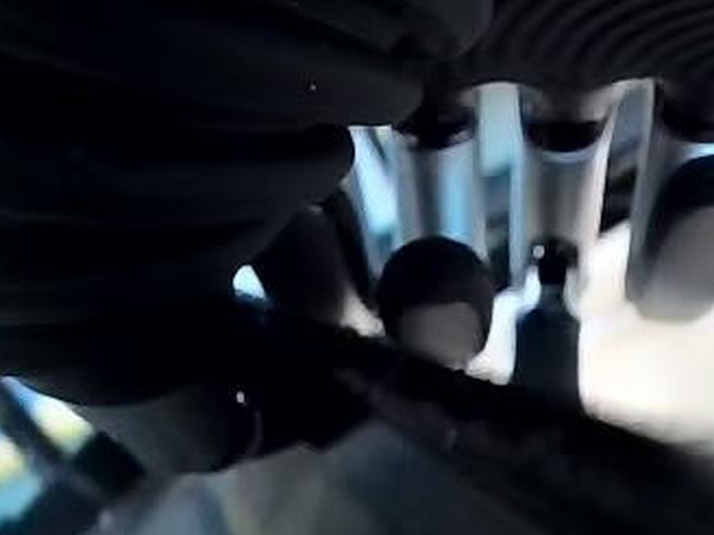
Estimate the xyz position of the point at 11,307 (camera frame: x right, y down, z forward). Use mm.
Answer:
(-32, 4, 67)

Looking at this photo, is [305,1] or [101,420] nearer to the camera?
[305,1]

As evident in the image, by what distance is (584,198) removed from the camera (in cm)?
12.9

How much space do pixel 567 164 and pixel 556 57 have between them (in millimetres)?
41

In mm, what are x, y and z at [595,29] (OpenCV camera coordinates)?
(29, -28, 79)

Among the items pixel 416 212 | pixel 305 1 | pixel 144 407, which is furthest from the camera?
pixel 416 212

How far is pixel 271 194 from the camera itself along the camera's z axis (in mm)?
67

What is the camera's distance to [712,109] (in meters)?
0.093

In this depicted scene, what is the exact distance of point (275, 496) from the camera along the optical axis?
95mm

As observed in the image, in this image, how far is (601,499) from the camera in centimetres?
5.9

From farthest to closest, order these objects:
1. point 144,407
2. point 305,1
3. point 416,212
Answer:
point 416,212
point 144,407
point 305,1

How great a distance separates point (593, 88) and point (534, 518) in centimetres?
6.2

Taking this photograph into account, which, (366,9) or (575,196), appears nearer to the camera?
(366,9)

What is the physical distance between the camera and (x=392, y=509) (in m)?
0.080

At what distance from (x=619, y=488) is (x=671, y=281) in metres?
0.062

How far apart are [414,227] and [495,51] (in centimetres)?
4.7

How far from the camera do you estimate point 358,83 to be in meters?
0.066

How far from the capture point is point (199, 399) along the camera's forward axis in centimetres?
8.3

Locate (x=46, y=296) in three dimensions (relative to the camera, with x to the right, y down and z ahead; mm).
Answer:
(-28, 3, 66)

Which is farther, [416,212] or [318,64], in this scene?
[416,212]

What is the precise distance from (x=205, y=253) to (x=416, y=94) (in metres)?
0.028

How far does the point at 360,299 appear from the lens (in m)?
0.120

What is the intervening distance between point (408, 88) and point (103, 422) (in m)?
0.053
